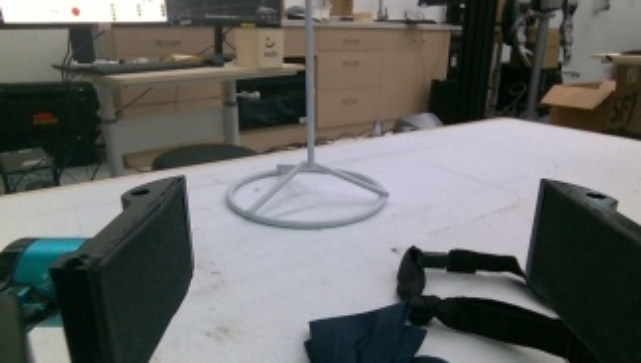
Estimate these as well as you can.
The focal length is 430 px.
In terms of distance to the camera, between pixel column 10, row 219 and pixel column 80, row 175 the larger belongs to pixel column 80, row 175.
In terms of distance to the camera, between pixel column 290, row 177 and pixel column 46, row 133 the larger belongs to pixel column 46, row 133.
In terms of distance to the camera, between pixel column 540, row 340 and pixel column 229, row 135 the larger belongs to pixel column 229, row 135.
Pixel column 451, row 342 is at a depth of 0.199 m.
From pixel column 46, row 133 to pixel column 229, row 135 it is 1.119 m.
